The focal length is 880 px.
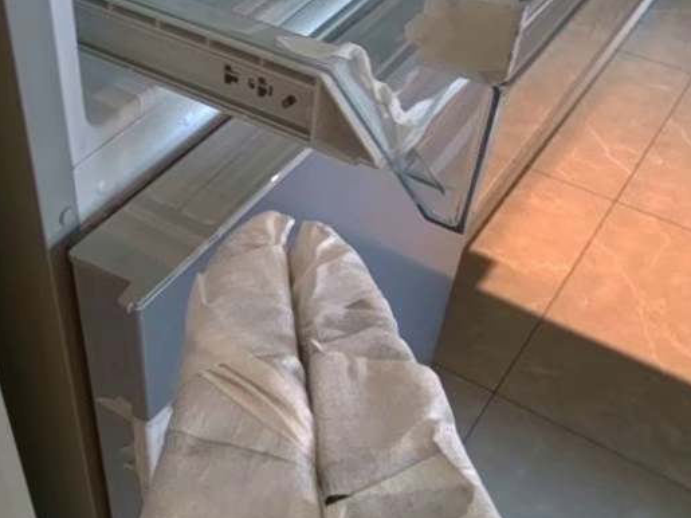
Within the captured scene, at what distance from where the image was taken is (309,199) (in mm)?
585

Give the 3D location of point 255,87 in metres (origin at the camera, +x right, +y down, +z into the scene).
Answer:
(-0.046, -0.084, 0.433)

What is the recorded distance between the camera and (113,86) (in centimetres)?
47.6

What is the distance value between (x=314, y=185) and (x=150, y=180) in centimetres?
11.4

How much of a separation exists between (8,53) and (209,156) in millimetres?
175

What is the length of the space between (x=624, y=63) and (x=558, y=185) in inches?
20.40

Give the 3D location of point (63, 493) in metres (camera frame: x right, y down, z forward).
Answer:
(-0.215, 0.177, 0.635)

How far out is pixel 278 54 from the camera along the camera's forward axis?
0.411 m

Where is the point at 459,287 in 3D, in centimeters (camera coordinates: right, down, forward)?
(19.3, 5.1, 161.9)

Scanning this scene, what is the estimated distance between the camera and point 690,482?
1.384 metres

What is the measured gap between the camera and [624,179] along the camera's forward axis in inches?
75.29

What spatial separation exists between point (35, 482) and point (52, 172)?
0.305 meters

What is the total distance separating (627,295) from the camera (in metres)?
1.664

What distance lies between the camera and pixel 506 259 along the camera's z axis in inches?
66.57

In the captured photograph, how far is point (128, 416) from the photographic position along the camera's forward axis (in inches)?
20.44

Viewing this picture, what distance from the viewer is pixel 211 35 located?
0.426 meters
